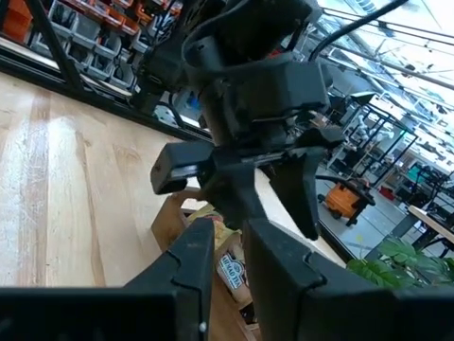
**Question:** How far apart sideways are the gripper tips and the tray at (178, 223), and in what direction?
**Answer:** left 3.3 cm

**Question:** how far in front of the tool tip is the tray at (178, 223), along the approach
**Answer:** around 18.8 cm

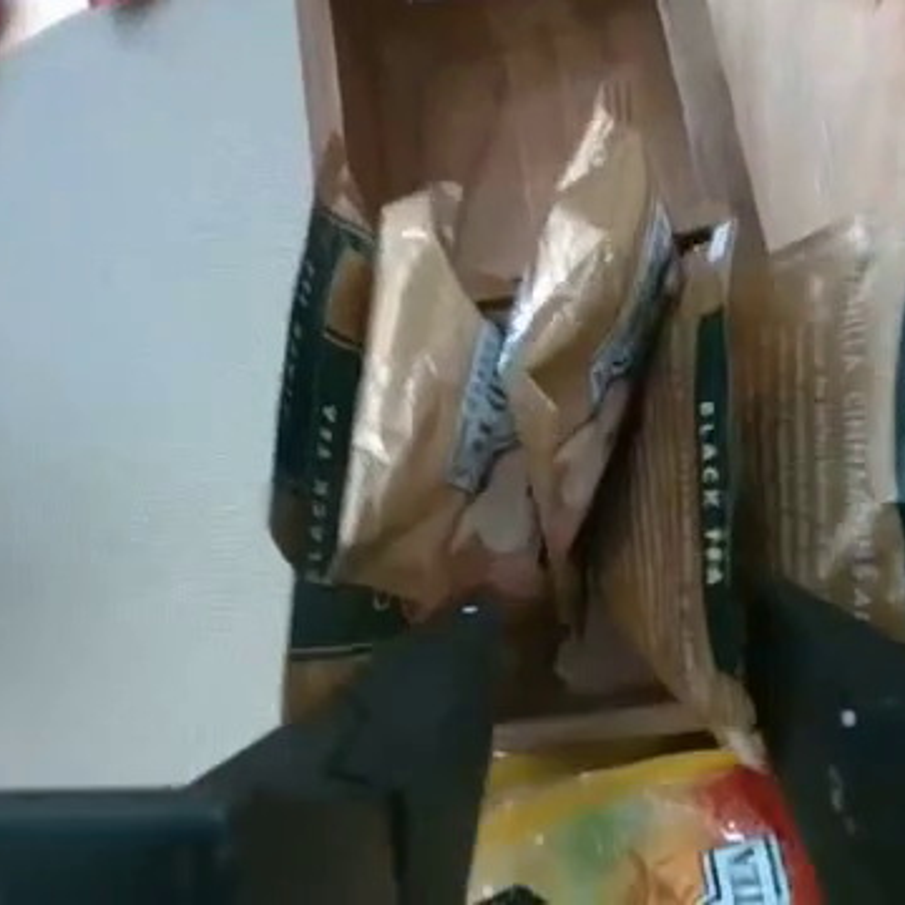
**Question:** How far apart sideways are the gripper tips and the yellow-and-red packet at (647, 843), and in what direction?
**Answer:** right 0.6 cm

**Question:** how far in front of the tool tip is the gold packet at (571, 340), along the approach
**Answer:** around 0.6 cm

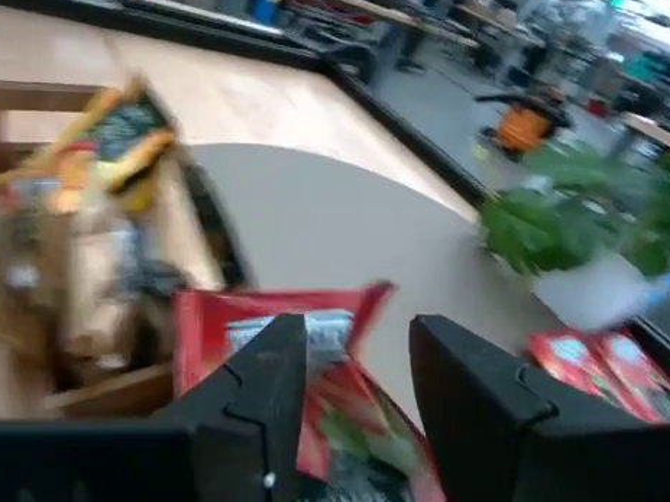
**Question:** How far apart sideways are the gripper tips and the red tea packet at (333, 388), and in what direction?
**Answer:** left 0.5 cm

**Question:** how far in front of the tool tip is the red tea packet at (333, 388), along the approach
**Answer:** around 0.6 cm

